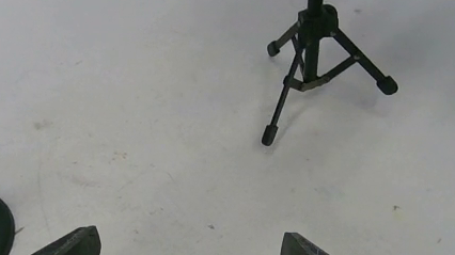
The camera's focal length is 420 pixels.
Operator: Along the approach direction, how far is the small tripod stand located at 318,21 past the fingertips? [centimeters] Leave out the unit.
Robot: 30
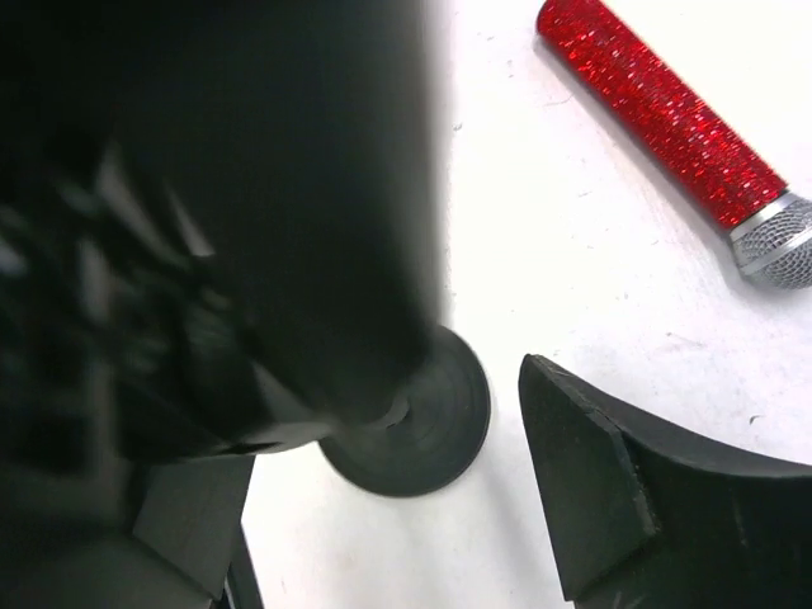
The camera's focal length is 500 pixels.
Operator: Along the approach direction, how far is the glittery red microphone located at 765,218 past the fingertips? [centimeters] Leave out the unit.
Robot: 13
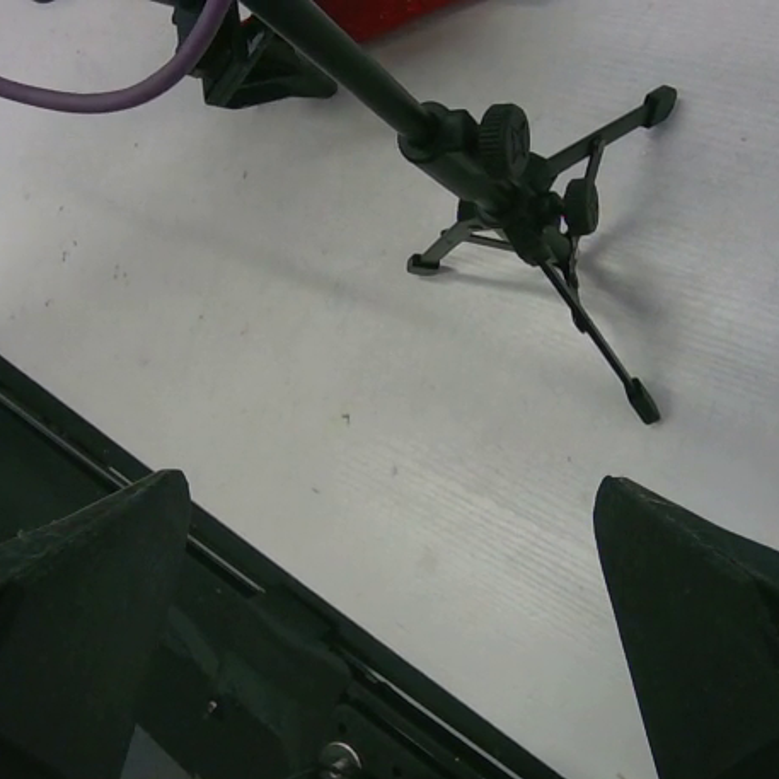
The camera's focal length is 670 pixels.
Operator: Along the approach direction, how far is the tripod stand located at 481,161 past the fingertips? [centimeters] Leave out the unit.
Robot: 11
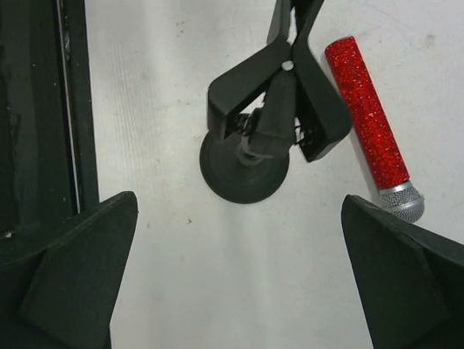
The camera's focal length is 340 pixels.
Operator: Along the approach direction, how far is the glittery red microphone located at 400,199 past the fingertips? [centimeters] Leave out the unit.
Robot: 13
